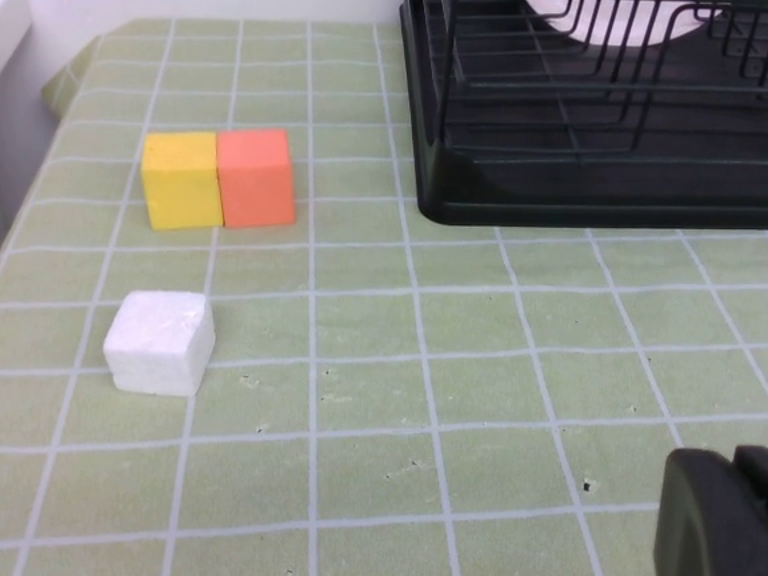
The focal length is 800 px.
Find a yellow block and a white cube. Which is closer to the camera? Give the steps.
Yellow block: at (180, 160), depth ≈ 40.3 cm
White cube: at (159, 343), depth ≈ 32.0 cm
Depths: 32.0 < 40.3
Closer: white cube
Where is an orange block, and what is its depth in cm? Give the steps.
Pixel: (254, 163)
Opposite edges: (253, 129), (258, 225)
Apparent size = √((258 - 253)² + (225 - 129)²) = 96 px
True size ≈ 5.0 cm
Distance from the camera = focal length × true size / apparent size = 800 × 5.0 / 96 = 41.7 cm
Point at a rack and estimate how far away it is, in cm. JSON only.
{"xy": [711, 127], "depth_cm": 47.5}
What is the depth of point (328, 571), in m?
0.279
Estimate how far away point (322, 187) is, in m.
0.457
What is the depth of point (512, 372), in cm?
35.3
